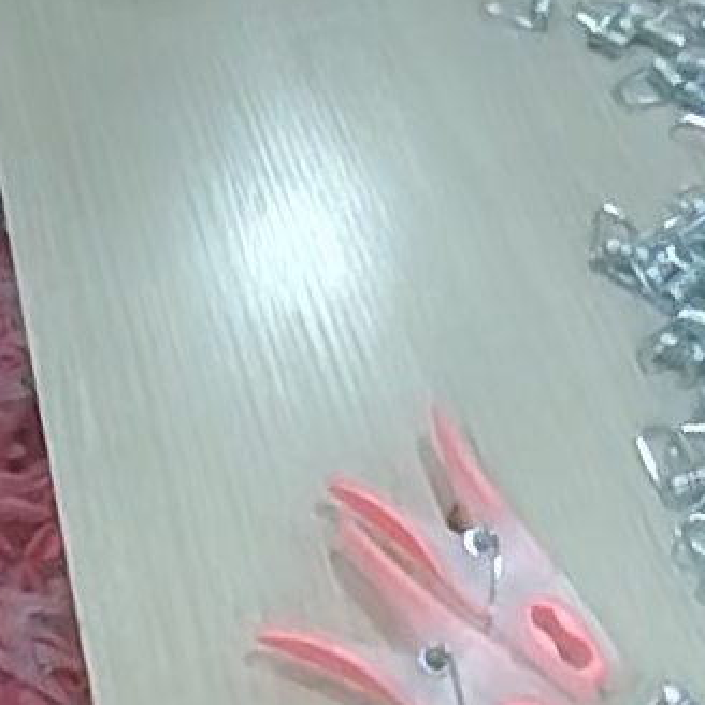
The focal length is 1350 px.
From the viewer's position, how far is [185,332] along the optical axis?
36.9cm

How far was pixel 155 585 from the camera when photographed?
32.0 cm

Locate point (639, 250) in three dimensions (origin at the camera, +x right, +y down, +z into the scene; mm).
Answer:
(83, -30, 385)

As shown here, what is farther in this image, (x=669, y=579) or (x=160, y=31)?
(x=160, y=31)

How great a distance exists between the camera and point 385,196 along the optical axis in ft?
1.338

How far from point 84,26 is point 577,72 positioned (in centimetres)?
16.6

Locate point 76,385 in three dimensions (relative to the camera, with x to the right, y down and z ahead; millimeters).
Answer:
(-69, 8, 348)

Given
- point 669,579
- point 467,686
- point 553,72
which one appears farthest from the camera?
point 553,72

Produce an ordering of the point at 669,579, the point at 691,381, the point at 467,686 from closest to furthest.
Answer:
the point at 467,686
the point at 669,579
the point at 691,381

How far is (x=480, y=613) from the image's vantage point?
0.307 metres

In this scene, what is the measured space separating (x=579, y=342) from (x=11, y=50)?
211 millimetres

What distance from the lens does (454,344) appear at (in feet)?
1.238

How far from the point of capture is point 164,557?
326 mm

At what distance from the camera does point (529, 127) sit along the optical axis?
0.424 m

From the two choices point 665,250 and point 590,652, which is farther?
point 665,250

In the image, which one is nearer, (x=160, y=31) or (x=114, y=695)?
(x=114, y=695)

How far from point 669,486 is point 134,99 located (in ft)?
0.685

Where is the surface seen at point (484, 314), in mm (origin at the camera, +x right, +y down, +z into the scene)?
(38, -11, 382)

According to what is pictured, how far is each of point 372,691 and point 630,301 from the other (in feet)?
0.458

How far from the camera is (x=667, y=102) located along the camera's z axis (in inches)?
17.09

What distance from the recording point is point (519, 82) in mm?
438

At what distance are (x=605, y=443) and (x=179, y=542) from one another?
0.365ft

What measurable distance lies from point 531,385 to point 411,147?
3.72 inches
